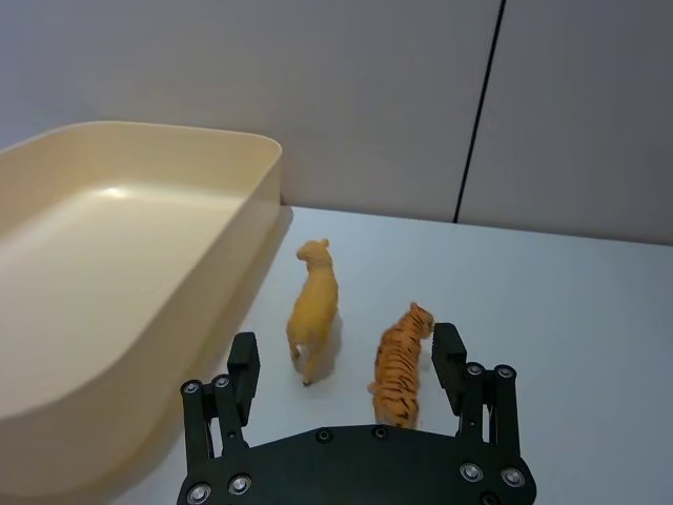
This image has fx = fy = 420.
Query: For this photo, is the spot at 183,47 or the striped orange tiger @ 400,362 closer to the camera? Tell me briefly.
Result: Closer: the striped orange tiger @ 400,362
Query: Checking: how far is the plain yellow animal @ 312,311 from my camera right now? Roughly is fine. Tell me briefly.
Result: 26cm or so.
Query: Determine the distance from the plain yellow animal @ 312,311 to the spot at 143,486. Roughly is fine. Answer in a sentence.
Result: They're about 13cm apart.
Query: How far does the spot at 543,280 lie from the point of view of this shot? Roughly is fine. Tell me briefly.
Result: About 38cm.
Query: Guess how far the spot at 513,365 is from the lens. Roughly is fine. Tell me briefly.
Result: 30cm from the camera.
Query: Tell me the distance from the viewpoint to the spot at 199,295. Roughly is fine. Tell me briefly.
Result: 26cm, roughly.
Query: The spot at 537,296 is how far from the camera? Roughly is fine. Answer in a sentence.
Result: It's roughly 36cm from the lens.
